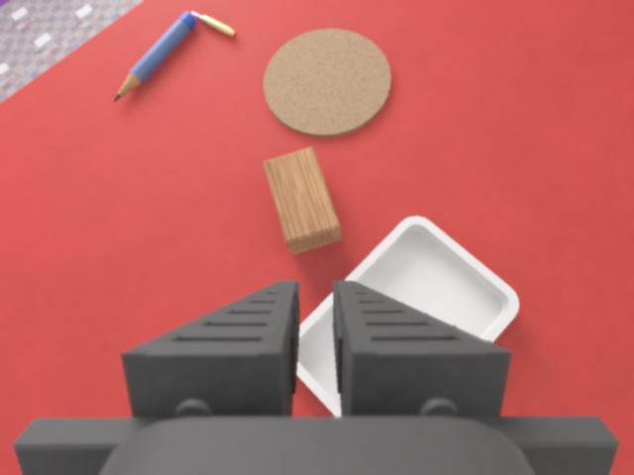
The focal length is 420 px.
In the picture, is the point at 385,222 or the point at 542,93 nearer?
the point at 385,222

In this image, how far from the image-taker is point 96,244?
1.011 ft

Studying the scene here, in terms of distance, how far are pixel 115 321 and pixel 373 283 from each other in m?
0.179

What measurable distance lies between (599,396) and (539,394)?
34 mm

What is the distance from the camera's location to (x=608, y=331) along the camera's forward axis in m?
0.260

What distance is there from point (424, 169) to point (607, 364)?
0.550 ft

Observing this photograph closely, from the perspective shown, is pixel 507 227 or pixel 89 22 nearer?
pixel 507 227

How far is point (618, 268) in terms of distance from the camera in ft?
0.889

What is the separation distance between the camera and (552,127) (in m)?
0.307

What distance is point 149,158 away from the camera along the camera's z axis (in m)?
0.328

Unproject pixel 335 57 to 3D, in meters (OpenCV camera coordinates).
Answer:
(0.015, -0.145, 0.338)

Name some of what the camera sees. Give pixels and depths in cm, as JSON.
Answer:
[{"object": "block", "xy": [302, 201], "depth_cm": 27.3}, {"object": "marker", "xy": [158, 53], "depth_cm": 34.6}, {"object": "plug", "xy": [216, 25], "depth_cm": 35.6}, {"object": "coaster", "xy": [327, 82], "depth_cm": 33.1}, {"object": "tray", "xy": [416, 282], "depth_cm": 27.6}]

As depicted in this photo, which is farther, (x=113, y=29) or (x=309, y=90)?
(x=113, y=29)

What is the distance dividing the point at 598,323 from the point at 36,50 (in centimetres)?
189.4

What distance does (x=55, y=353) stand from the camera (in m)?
0.285

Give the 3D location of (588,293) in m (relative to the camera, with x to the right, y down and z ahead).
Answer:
(0.173, 0.036, 0.268)

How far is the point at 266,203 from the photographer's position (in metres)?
0.307

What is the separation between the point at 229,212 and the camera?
0.307 m
